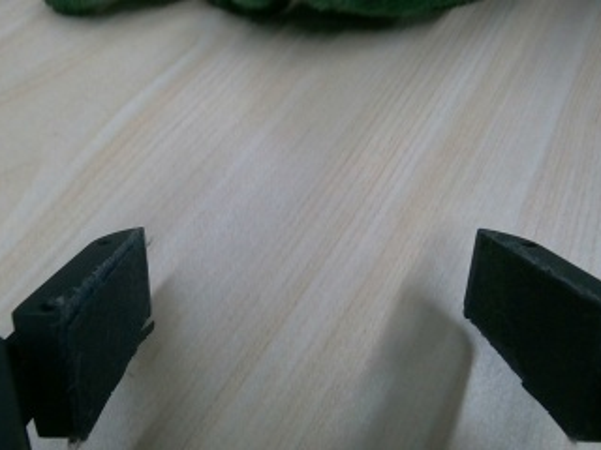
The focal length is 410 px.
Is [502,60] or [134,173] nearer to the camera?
[134,173]

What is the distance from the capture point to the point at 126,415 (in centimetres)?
9.1

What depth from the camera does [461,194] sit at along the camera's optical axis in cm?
12.7

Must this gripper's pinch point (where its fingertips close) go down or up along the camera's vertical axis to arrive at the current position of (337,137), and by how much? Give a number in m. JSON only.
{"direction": "up", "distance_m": 0.036}

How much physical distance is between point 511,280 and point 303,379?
51 millimetres

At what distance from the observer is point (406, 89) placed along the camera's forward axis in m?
0.146

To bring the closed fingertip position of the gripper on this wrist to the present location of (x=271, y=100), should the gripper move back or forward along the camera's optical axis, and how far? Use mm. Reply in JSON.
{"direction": "forward", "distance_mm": 24}

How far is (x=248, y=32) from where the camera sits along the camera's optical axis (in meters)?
0.153

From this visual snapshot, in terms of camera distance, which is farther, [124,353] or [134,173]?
[134,173]

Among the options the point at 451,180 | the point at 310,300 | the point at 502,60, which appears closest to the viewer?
the point at 310,300

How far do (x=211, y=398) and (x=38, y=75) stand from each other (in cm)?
12.3

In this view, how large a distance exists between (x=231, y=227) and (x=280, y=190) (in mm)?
19

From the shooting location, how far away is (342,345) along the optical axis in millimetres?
103

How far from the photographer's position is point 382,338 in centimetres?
10.4

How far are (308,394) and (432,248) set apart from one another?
5.3cm

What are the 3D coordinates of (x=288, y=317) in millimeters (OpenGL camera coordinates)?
(-3, -24, -105)

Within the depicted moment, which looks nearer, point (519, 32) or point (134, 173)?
point (134, 173)

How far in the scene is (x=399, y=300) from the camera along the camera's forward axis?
0.359 ft

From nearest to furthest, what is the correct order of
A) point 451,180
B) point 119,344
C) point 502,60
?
point 119,344
point 451,180
point 502,60

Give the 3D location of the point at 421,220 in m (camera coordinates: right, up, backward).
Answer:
(0.035, 0.001, -0.121)

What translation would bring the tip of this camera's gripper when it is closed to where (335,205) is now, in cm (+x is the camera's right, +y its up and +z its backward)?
(0.8, 1.3, -0.7)

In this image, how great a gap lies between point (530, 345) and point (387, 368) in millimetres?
35

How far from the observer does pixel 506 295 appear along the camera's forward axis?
0.082m

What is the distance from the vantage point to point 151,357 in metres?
0.097

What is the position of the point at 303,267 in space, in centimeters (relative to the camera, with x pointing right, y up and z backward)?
(0.1, -1.1, -11.1)

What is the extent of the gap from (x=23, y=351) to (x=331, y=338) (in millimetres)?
68

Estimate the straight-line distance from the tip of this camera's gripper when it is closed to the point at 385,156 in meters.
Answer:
0.042
